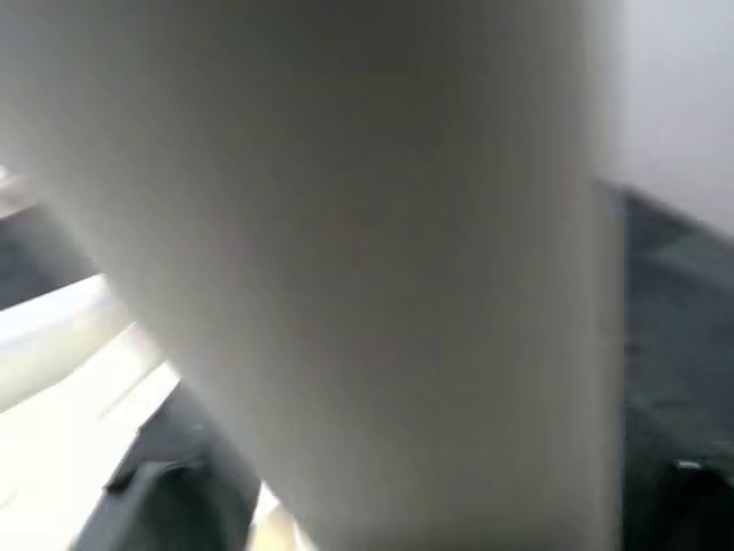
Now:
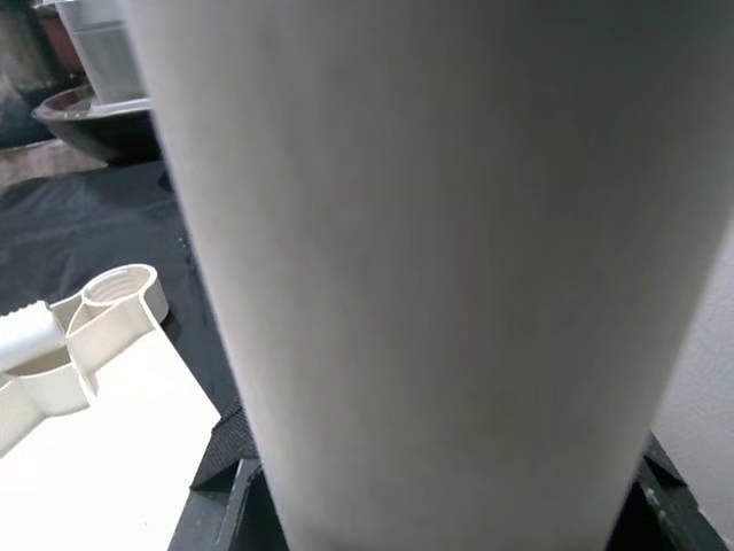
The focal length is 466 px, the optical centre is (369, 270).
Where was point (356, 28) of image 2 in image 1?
out of view
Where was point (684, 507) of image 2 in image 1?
on the gripper
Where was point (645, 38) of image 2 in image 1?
out of view
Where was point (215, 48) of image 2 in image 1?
out of view
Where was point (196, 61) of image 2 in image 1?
out of view
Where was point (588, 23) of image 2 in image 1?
out of view
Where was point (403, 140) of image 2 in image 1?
out of view
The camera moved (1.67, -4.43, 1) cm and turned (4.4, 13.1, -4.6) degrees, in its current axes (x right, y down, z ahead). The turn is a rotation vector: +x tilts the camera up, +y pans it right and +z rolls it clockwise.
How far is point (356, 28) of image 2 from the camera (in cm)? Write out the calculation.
Same point in image 1: out of view, so can't triangulate
Estimated depth ≈ 3.9 cm
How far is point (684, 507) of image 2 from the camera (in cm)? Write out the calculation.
Same point in image 1: it moves with the camera, so can't triangulate
Estimated depth ≈ 6.1 cm
